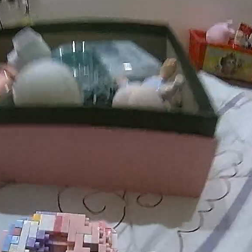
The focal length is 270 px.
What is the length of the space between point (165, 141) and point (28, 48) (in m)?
0.19

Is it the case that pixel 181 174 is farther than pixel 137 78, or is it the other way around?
pixel 137 78

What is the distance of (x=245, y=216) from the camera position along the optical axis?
0.15m

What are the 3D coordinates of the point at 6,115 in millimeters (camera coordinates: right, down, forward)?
(-66, -8, 140)

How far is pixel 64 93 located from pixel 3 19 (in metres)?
1.33

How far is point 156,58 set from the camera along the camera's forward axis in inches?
13.31

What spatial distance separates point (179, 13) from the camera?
4.049 feet

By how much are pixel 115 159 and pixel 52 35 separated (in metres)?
0.25

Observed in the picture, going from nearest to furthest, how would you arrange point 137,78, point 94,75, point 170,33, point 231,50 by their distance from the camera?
1. point 94,75
2. point 137,78
3. point 170,33
4. point 231,50

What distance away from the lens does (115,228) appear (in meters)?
0.14

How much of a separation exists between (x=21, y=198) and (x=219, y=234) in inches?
4.90

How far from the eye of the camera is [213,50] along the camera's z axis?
1109 millimetres

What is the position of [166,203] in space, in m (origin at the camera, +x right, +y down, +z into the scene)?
(0.026, 0.046, 0.159)

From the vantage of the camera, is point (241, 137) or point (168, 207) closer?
point (168, 207)

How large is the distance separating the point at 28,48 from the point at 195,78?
171 mm

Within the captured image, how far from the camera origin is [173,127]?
0.463ft

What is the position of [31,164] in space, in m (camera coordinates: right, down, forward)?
(-0.059, 0.023, 0.158)

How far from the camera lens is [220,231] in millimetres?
142

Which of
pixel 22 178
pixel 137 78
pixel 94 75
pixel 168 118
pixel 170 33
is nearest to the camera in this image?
pixel 168 118

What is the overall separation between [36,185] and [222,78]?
1.14m

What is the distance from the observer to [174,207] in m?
0.16

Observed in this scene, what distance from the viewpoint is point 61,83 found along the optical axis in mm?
153

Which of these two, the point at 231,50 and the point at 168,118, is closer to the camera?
the point at 168,118
